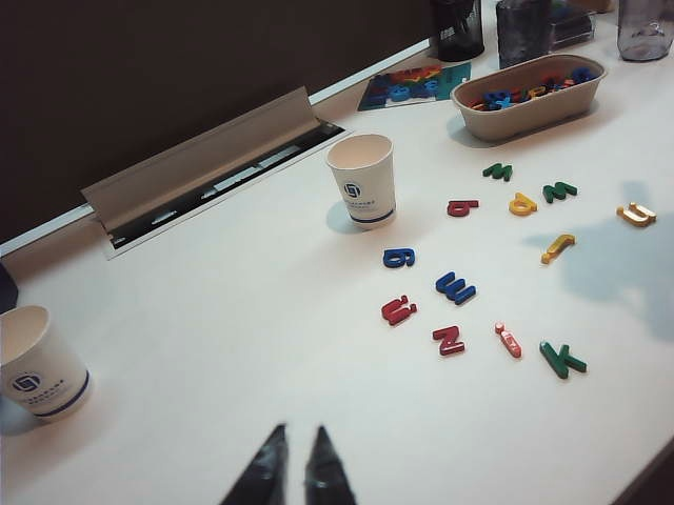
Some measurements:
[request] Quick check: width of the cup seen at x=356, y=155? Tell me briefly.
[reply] Something like 5.9 cm.
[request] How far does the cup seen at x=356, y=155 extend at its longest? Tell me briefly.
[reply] Roughly 10.3 cm.
